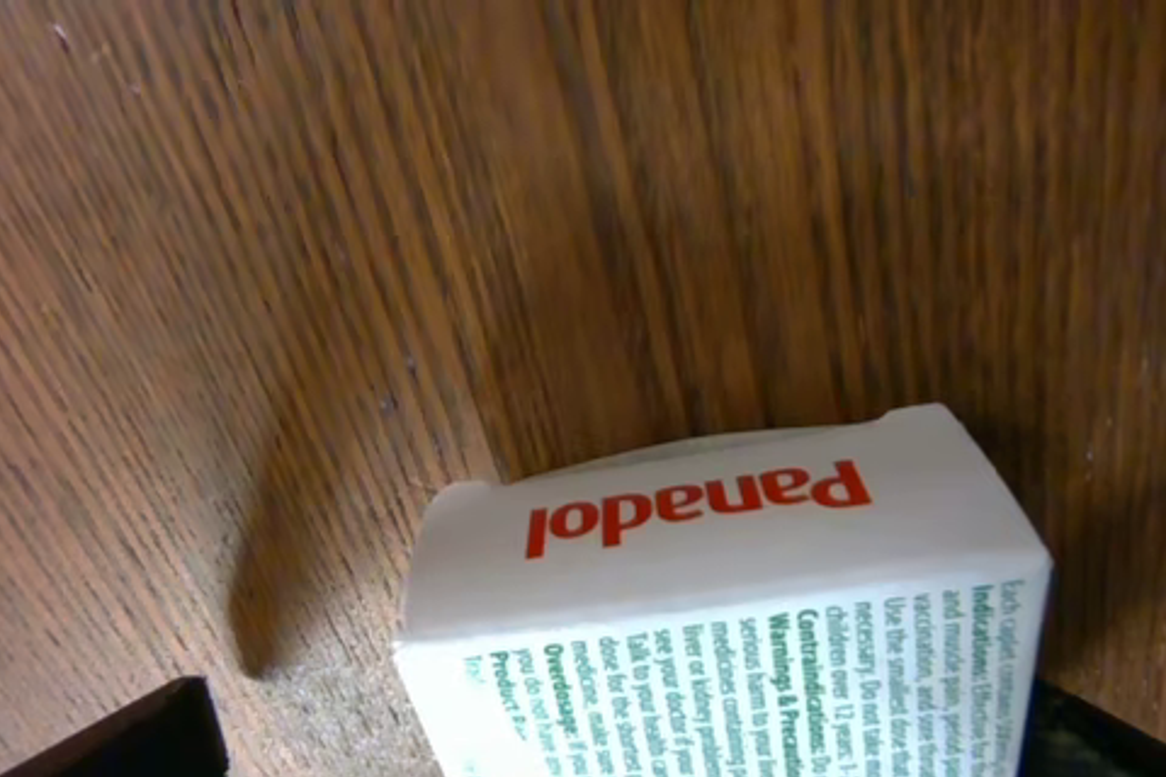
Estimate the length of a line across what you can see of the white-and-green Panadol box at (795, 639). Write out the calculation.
Actual size: about 4.9 cm
Edge pixels: (397, 639), (1038, 639)
Size in the image = 1038 - 397 = 641 px
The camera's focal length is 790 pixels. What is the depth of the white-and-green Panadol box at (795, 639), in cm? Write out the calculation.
Distance = focal length * actual size / size in the image = 790 * 4.9 / 641 = 6.0 cm
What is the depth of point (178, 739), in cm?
8.6
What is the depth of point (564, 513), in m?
0.07
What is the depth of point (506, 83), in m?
0.07
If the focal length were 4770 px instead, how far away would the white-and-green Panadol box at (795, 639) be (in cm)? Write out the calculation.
Distance = focal length * actual size / size in the image = 4770 * 4.9 / 641 = 36.5 cm
